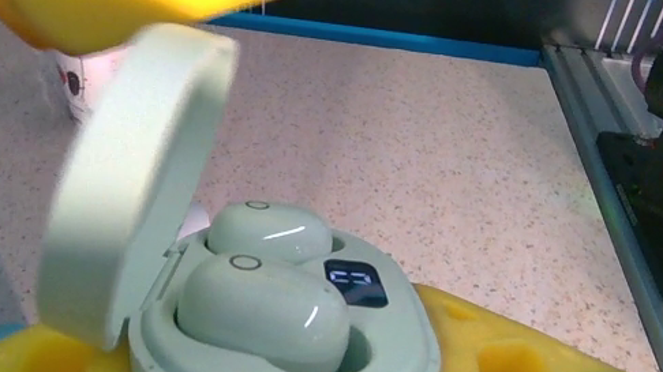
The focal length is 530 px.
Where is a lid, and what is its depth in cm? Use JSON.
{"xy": [138, 156], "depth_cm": 4.8}
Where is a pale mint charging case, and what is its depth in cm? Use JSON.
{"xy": [115, 270], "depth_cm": 5.0}
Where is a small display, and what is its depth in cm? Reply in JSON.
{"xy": [356, 278], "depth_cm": 7.7}
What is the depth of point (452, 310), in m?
0.076
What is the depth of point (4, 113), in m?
0.491
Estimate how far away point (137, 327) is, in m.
0.063
